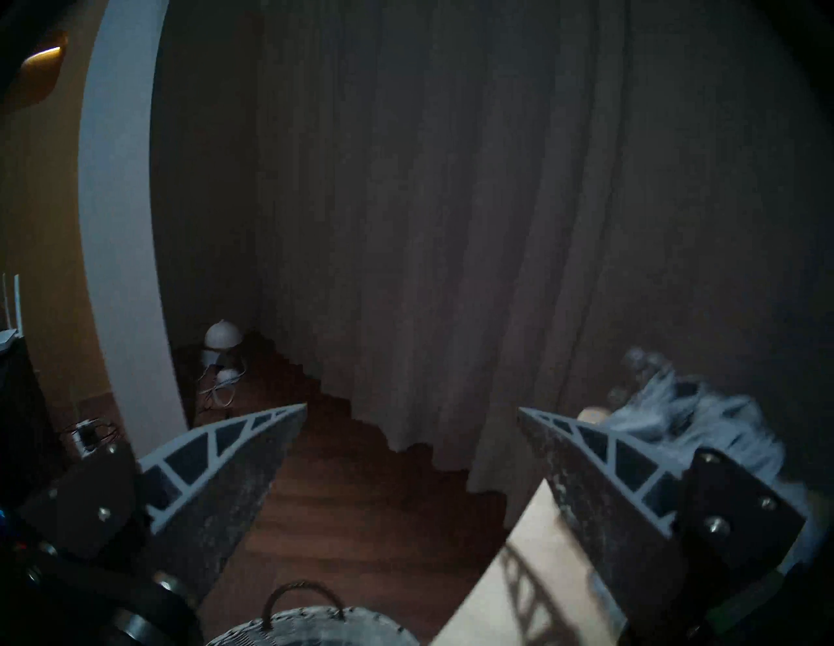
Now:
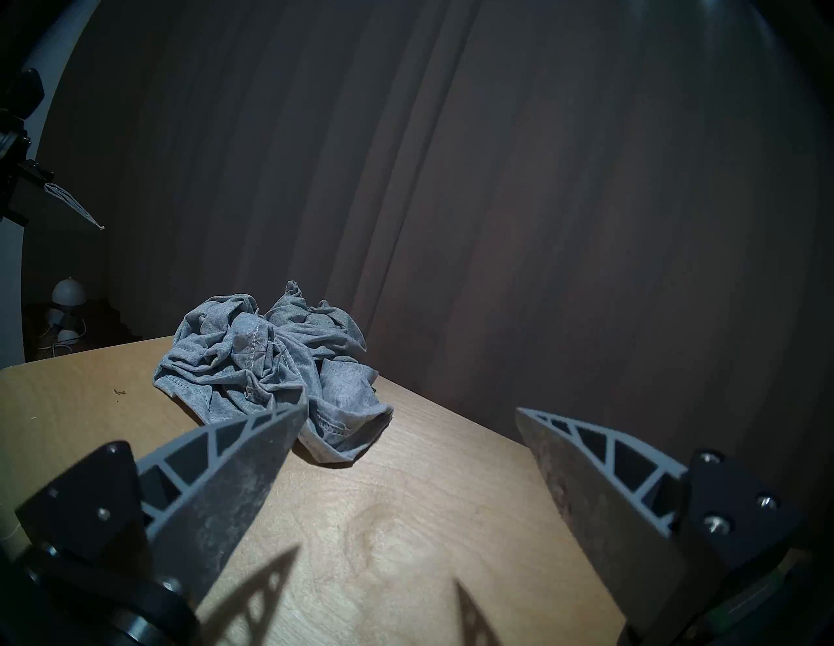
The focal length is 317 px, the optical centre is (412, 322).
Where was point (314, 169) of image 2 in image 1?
[475, 166]
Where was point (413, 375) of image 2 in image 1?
hidden
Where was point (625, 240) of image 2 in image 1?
out of view
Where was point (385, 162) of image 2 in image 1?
[573, 140]
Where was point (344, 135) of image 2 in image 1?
[508, 118]
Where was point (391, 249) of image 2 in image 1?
[599, 246]
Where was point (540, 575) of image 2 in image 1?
out of view
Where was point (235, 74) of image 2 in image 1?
[352, 82]
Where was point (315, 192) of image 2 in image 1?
[482, 193]
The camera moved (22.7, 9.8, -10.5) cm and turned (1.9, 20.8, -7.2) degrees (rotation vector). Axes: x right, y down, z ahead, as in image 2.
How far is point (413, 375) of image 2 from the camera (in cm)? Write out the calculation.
Same point in image 1: hidden, so can't triangulate
Estimated depth ≈ 93.7 cm
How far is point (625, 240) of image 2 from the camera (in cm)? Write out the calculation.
Same point in image 1: out of view, so can't triangulate
Estimated depth ≈ 71.8 cm
